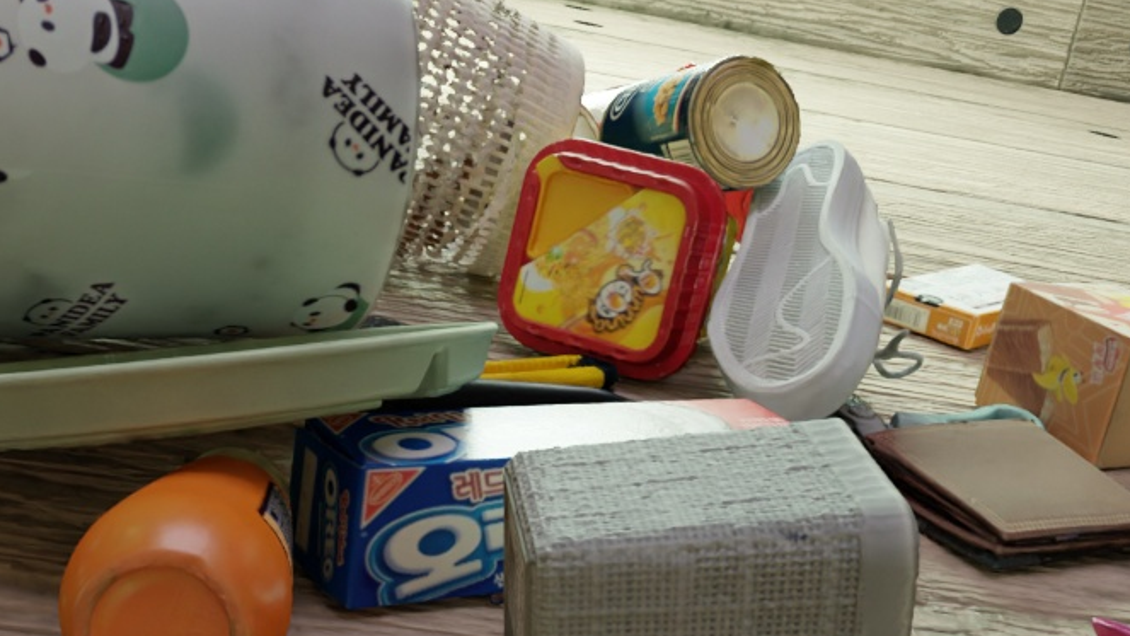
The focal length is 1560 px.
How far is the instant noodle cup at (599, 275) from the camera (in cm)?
86.9
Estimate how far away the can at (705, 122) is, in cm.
91.1
